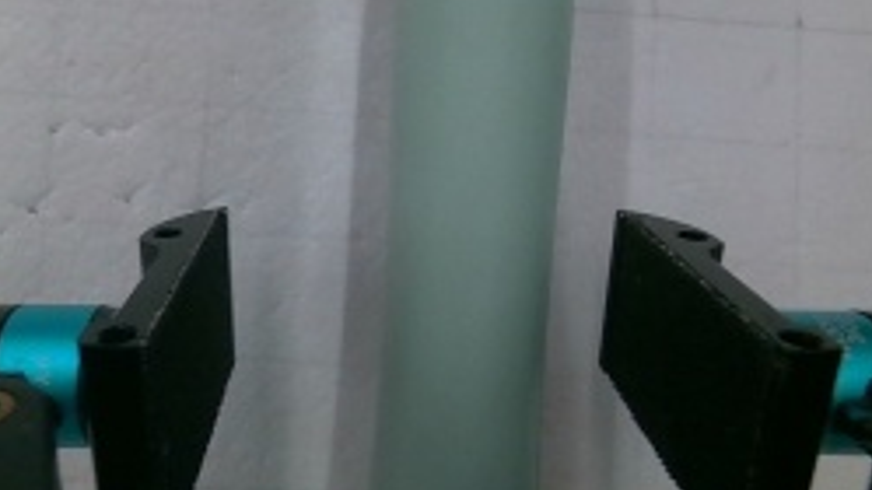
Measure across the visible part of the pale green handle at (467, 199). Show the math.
True span ≈ 2.2 cm
Edges: (394, 195), (555, 205)
Span in pixels = √((555 - 394)² + (205 - 195)²) = 161 px
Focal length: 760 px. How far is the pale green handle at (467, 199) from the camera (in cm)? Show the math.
Distance = focal length × true span / span in pixels = 760 × 2.2 / 161 = 10.4 cm
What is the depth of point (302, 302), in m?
0.120
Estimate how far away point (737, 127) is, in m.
0.124
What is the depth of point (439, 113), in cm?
10.0
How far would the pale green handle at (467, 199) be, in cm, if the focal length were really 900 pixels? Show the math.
Distance = focal length × true span / span in pixels = 900 × 2.2 / 161 = 12.3 cm
